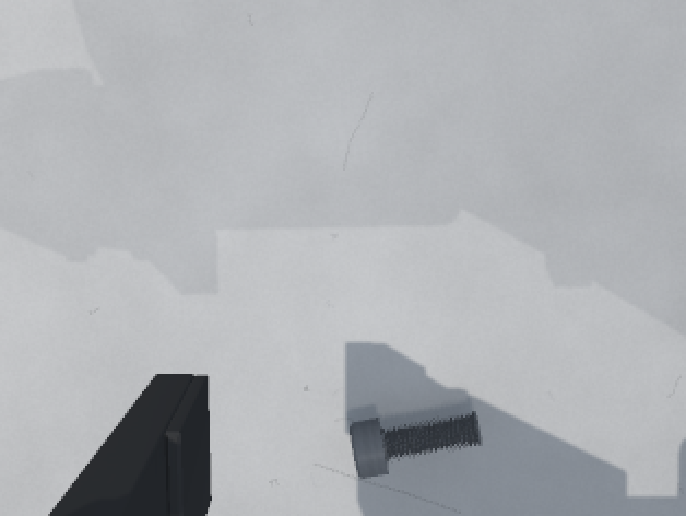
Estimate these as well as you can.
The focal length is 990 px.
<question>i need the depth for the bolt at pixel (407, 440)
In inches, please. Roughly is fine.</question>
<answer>9 inches</answer>
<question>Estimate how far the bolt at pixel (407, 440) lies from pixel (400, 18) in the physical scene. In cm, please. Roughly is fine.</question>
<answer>9 centimetres</answer>
